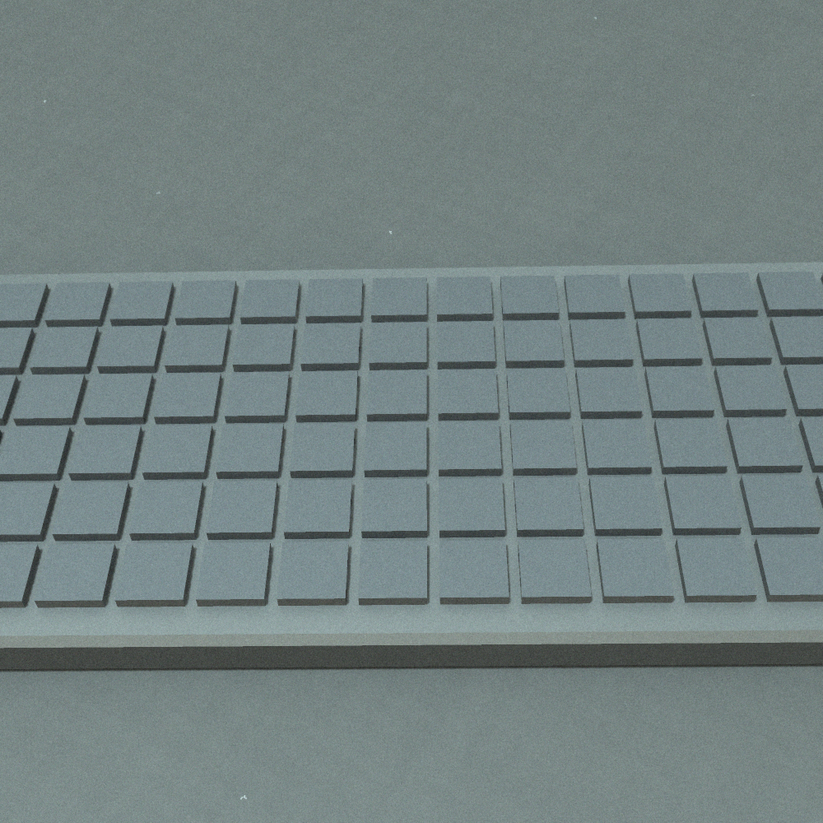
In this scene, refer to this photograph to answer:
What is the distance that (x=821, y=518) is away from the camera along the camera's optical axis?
0.276 meters

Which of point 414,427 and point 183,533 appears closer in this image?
point 183,533

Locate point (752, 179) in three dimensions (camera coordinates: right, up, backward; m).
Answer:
(0.118, 0.080, -0.388)

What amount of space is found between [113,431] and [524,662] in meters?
0.123

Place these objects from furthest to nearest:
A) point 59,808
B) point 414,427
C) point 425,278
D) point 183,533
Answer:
point 425,278, point 414,427, point 183,533, point 59,808

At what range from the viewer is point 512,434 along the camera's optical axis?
0.961ft

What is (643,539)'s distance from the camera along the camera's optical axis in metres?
0.270

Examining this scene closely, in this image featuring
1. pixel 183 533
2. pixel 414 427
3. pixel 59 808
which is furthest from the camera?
pixel 414 427

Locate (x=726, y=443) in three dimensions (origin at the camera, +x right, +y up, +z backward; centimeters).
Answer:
(8.2, -0.8, -29.3)

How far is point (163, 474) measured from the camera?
0.288 meters

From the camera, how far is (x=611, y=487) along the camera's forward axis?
0.920 ft

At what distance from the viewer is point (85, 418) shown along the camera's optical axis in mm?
301

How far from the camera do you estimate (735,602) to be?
26.1 cm

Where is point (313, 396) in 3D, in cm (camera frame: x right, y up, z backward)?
(-2.6, 0.4, -30.4)

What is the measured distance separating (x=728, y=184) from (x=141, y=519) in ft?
0.762

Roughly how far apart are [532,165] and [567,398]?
0.418 ft

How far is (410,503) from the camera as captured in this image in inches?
10.98

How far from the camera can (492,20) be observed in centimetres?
46.3

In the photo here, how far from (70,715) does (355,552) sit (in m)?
0.076

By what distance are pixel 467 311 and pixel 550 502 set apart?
0.071 m

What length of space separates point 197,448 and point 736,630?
141 mm

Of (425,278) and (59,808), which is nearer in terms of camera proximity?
(59,808)

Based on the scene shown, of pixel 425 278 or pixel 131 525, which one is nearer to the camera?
pixel 131 525
